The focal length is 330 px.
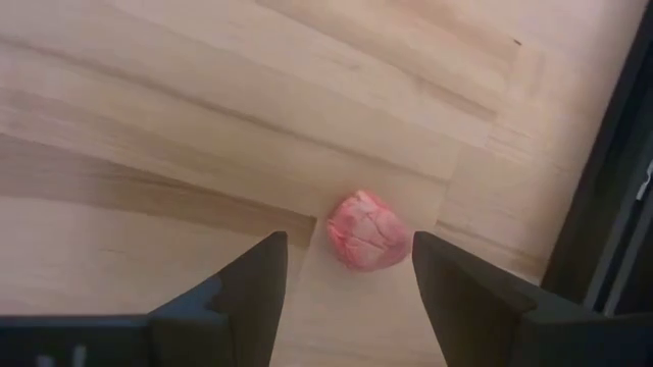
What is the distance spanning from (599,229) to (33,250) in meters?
0.225

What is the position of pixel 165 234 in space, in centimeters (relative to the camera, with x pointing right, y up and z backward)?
(-5.4, -1.7, -11.3)

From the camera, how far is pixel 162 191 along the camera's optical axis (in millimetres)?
111

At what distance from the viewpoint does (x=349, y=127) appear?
0.408 ft

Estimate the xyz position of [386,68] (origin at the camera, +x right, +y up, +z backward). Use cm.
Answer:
(2.4, 4.4, -12.5)

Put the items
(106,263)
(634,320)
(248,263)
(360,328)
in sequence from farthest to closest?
(360,328) → (106,263) → (248,263) → (634,320)

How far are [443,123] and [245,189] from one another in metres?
0.082

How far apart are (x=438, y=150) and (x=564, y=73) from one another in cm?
7.1

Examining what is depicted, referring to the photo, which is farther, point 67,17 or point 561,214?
point 561,214

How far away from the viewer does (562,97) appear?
0.148m

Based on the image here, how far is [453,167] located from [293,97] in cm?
7.2

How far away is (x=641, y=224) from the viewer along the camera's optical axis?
15.2 cm

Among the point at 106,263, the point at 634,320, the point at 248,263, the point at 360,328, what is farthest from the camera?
the point at 360,328

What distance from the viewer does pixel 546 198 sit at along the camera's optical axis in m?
0.154

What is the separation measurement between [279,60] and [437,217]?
8.9 centimetres

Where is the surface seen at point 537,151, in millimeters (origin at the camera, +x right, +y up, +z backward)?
(96, 15, -148)

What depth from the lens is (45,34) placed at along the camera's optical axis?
97 millimetres

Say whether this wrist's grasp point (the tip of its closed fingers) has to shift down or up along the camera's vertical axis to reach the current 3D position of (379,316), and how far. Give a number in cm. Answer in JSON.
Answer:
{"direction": "down", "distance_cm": 3.7}

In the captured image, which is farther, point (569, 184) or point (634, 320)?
point (569, 184)

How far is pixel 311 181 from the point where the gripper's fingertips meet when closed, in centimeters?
2.9

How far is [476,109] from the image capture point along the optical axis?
13.7 centimetres

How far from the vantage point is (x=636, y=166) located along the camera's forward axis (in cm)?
14.7

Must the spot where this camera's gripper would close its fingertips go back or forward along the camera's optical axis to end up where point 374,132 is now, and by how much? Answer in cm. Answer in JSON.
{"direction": "forward", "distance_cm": 1.8}

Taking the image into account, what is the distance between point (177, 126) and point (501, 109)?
0.129 meters

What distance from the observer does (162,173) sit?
0.110 meters

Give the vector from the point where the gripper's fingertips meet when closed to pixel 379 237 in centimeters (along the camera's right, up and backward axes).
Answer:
(0.9, 0.0, -0.9)

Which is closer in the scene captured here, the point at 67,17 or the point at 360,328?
the point at 67,17
